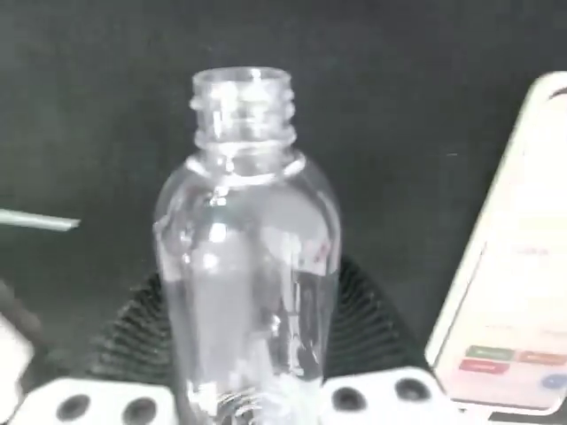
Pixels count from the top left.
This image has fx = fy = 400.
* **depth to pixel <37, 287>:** 18.7 cm
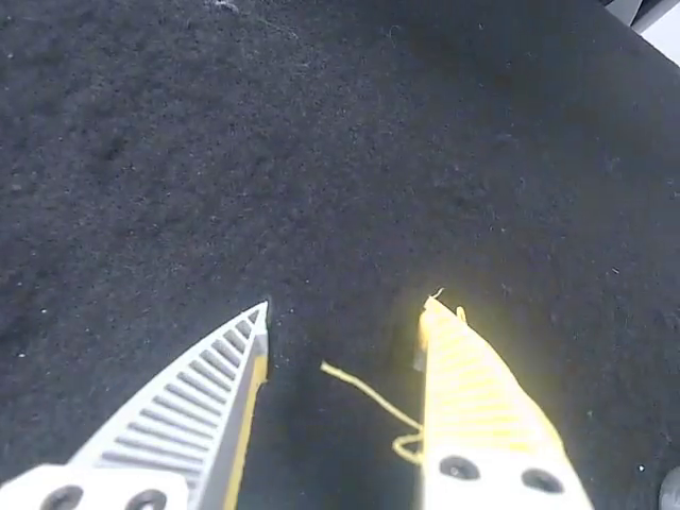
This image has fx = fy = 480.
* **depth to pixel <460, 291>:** 20.5 cm
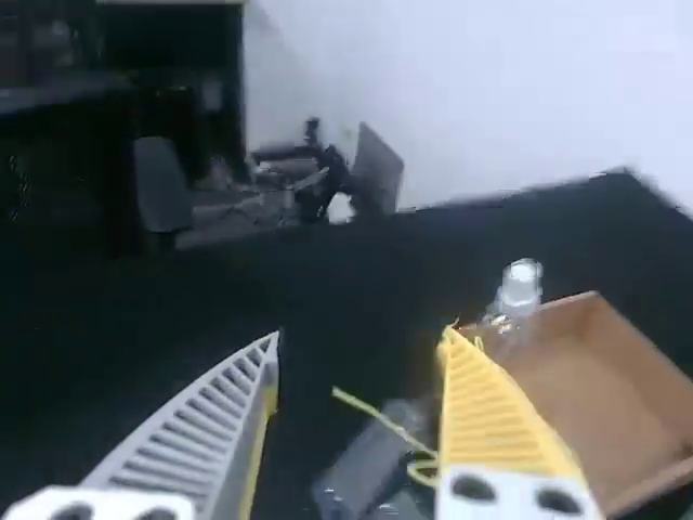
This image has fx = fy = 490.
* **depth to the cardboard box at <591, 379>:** 43.2 cm
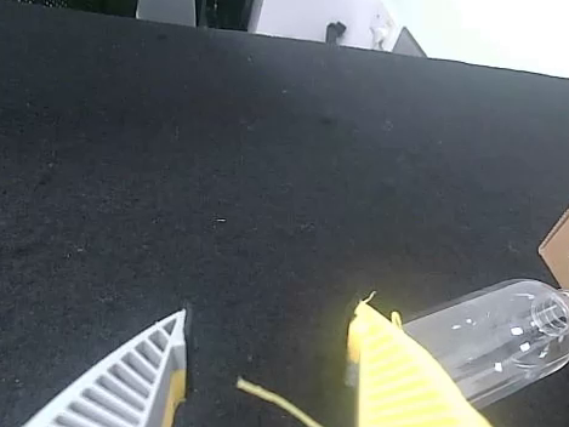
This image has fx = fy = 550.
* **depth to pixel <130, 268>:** 23.4 cm
